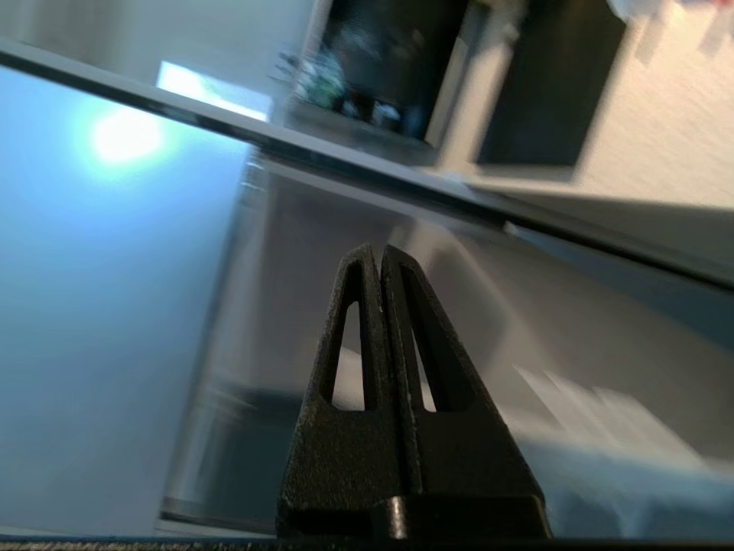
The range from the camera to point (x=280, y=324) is 804 mm.
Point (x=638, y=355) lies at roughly 852 mm from the camera.
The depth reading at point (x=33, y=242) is 612 mm.
